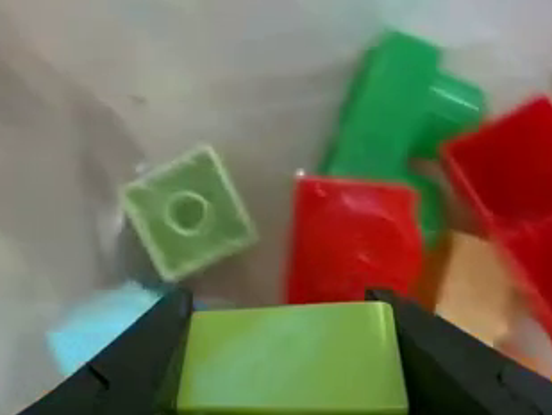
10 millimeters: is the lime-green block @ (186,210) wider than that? Yes
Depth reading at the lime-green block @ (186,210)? 181 millimeters
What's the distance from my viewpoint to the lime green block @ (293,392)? 79 millimeters
